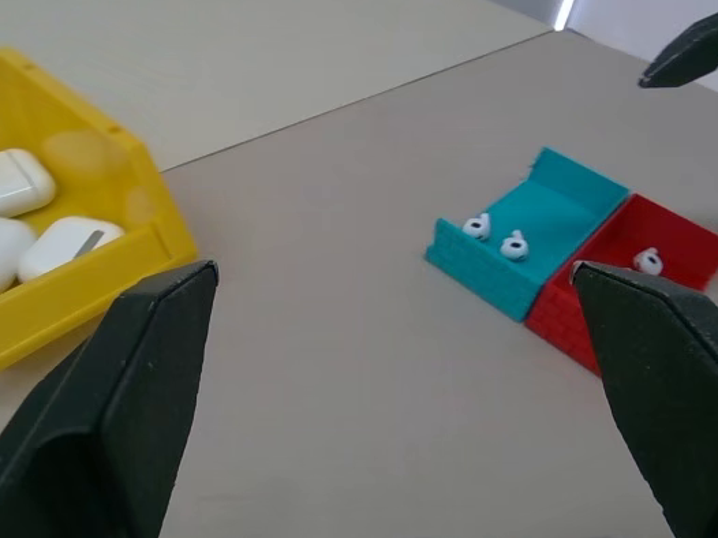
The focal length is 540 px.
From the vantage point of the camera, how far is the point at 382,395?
0.26 meters

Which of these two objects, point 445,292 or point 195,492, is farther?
point 445,292

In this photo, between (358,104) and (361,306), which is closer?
(361,306)

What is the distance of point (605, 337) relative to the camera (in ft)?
0.31

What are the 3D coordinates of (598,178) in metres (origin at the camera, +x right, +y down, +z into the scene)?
(0.171, -0.065, 0.386)

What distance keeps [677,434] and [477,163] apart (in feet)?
1.24

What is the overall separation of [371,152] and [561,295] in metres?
0.20

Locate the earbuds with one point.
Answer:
(477, 227)

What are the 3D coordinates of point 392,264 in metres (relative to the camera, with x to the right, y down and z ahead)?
(0.020, -0.003, 0.328)

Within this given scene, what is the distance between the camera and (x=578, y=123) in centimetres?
52.2

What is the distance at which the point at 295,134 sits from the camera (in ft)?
1.39

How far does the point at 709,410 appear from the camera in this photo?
68 millimetres

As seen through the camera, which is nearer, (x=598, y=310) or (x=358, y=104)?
(x=598, y=310)

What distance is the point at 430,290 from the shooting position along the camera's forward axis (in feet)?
1.04

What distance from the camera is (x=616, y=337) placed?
91 mm

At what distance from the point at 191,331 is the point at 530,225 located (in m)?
0.32

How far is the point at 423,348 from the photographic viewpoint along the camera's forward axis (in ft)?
0.93

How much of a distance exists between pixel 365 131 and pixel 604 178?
18.6cm
